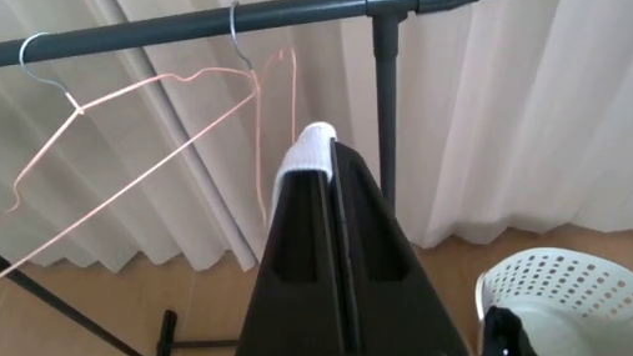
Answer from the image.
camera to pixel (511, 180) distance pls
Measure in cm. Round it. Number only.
116
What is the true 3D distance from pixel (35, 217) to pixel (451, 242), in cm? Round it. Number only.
147
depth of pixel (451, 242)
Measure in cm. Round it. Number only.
153
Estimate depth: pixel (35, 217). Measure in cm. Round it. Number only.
131
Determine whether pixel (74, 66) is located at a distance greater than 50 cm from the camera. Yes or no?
Yes.
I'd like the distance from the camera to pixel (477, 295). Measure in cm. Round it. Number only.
103
